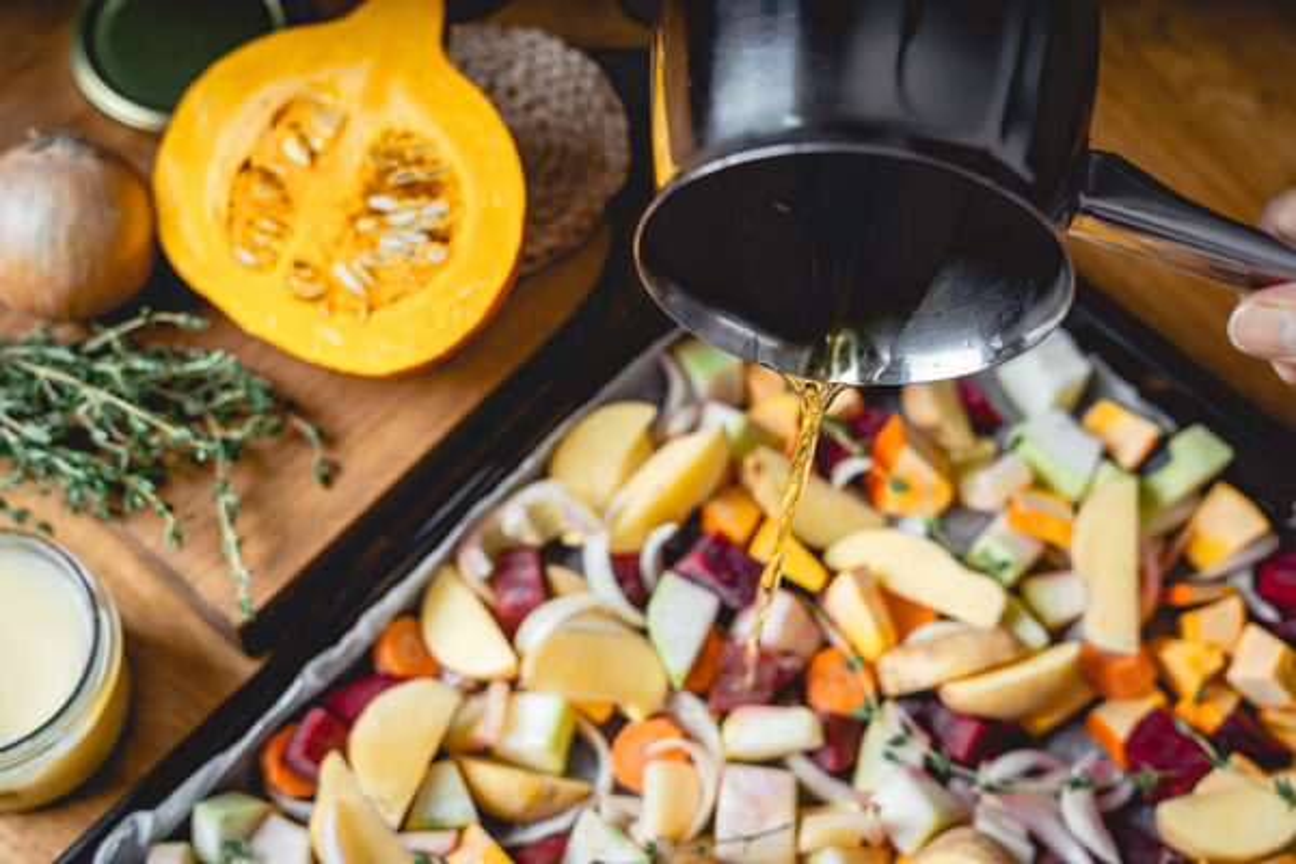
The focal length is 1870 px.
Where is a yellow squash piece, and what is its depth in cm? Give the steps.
Location: (1223, 525)
Edge pixels: (1189, 562), (1249, 500)
Size in the image = √((1249 − 1189)² + (562 − 500)²) = 86 px
Actual size ≈ 3.0 cm
Depth = focal length × actual size ÷ size in the image = 1870 × 3.0 ÷ 86 = 65.2 cm
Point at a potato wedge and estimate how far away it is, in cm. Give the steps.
Location: (945, 659)
Edge pixels: (878, 677), (1018, 640)
Size in the image = √((1018 − 878)² + (677 − 640)²) = 145 px
Actual size ≈ 4.7 cm
Depth = focal length × actual size ÷ size in the image = 1870 × 4.7 ÷ 145 = 60.6 cm
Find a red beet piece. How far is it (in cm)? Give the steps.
Location: (964, 733)
Edge pixels: (919, 716), (1009, 748)
Size in the image = √((1009 − 919)² + (748 − 716)²) = 96 px
Actual size ≈ 3.1 cm
Depth = focal length × actual size ÷ size in the image = 1870 × 3.1 ÷ 96 = 60.4 cm
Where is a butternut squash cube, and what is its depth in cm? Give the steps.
Location: (908, 474)
Edge pixels: (884, 426), (929, 515)
Size in the image = √((929 − 884)² + (515 − 426)²) = 100 px
Actual size ≈ 3.5 cm
Depth = focal length × actual size ÷ size in the image = 1870 × 3.5 ÷ 100 = 65.5 cm
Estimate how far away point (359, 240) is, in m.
0.629
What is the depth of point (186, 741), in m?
0.589
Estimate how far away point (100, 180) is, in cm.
61.5
